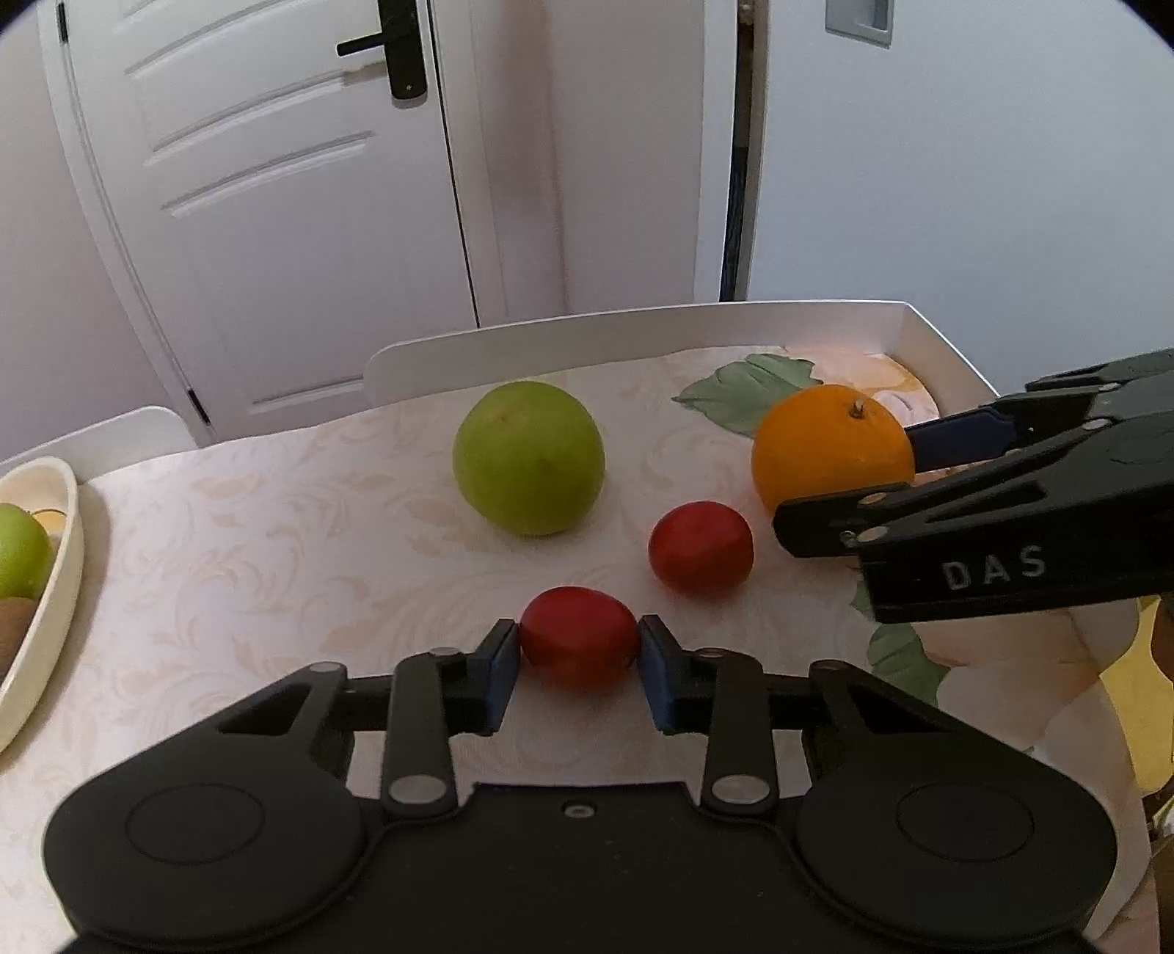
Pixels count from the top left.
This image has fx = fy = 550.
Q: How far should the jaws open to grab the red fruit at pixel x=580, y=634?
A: From the image, the width of the red fruit at pixel x=580, y=634 is estimated at 3.2 centimetres.
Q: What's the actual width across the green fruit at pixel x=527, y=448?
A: Width-wise, the green fruit at pixel x=527, y=448 comes in at 5.1 centimetres.
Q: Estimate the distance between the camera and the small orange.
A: From where the picture was taken, the small orange is about 16.1 centimetres away.
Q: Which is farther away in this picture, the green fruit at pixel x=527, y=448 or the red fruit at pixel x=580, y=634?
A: In terms of distance to the camera, between the green fruit at pixel x=527, y=448 and the red fruit at pixel x=580, y=634 the larger belongs to the green fruit.
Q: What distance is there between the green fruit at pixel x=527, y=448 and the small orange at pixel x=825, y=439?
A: The green fruit at pixel x=527, y=448 and the small orange at pixel x=825, y=439 sit about 9.4 centimetres from each other.
